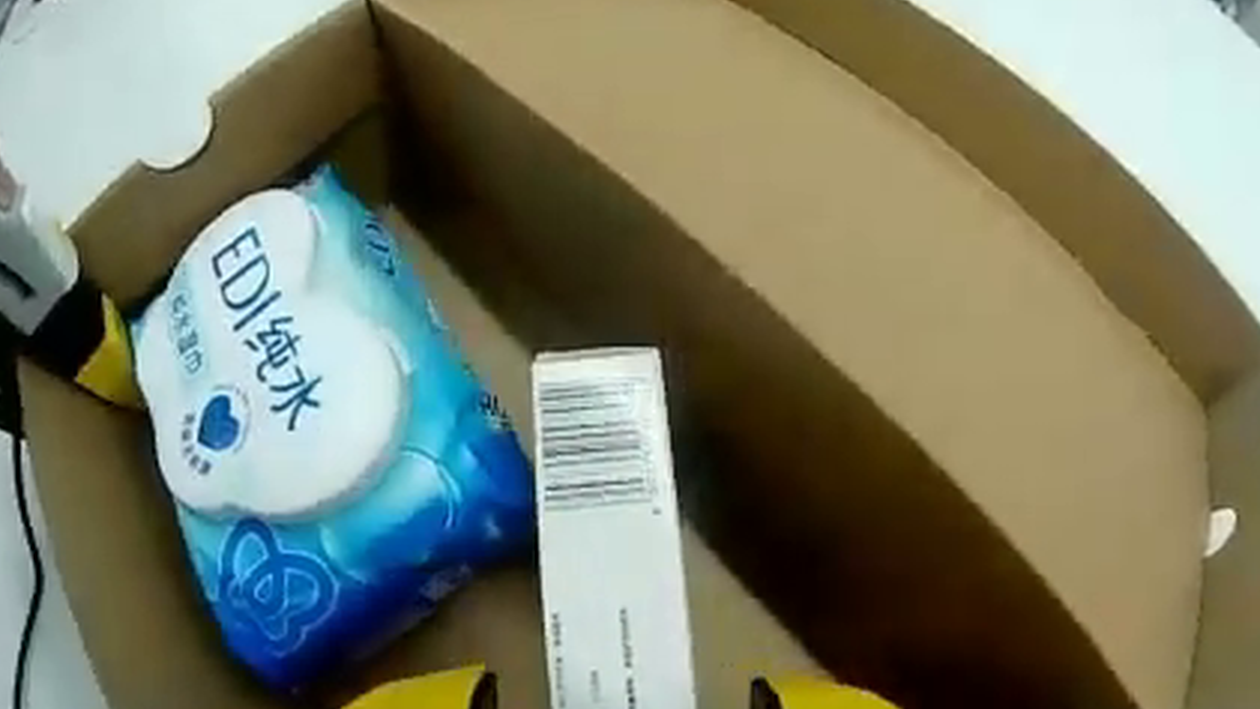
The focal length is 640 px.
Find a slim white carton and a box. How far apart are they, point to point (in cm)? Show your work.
Slim white carton: pixel (618, 623), depth ≈ 11.2 cm
Box: pixel (797, 234), depth ≈ 12.5 cm
Offset across the image ≈ 8.5 cm
Depth offset = 12.5 - 11.2 = 1.3 cm
Straight-line distance = √(offset across the image² + depth offset²) = √(8.5² + 1.3²) = 8.6 cm
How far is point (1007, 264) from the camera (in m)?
0.152
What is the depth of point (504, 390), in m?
0.202
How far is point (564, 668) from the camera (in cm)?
10.8
